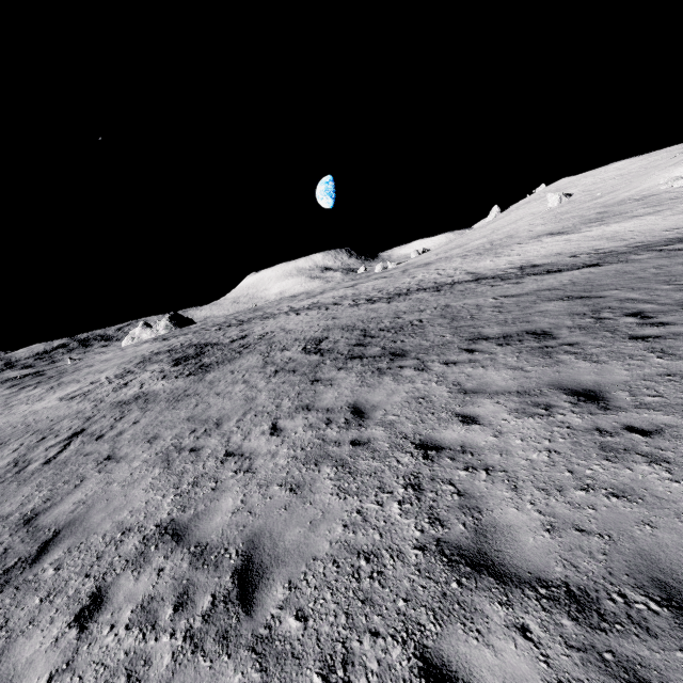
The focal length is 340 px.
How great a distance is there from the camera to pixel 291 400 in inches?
375

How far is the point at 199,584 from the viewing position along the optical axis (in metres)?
3.95

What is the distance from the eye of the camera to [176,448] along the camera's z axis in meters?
8.26

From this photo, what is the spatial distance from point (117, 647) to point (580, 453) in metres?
5.67

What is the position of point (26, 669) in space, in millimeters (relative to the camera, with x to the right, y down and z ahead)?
(-3183, 3313, 3447)

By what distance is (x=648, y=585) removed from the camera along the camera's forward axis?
2.72 m

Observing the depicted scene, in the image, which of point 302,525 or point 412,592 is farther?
point 302,525

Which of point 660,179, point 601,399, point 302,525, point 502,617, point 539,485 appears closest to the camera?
point 502,617

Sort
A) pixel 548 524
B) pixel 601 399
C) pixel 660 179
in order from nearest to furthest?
pixel 548 524 < pixel 601 399 < pixel 660 179

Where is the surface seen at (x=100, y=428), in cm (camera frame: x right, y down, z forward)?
(-845, 305, 1199)

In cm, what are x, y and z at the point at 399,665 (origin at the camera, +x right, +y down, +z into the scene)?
(45, 250, 263)

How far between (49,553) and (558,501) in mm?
7302

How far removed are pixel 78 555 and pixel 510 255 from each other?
37.1 metres

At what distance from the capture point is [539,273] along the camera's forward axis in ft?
67.5

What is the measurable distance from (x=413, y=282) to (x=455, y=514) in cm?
3503

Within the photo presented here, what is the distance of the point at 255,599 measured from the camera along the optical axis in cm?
355

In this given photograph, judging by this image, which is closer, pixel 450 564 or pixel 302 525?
pixel 450 564

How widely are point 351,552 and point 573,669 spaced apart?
2.10m

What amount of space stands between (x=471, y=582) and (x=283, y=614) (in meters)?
1.81

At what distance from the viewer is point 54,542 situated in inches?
221

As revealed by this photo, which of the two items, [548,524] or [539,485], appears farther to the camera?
[539,485]

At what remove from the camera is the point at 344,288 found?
61312 millimetres

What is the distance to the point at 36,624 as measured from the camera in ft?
13.1
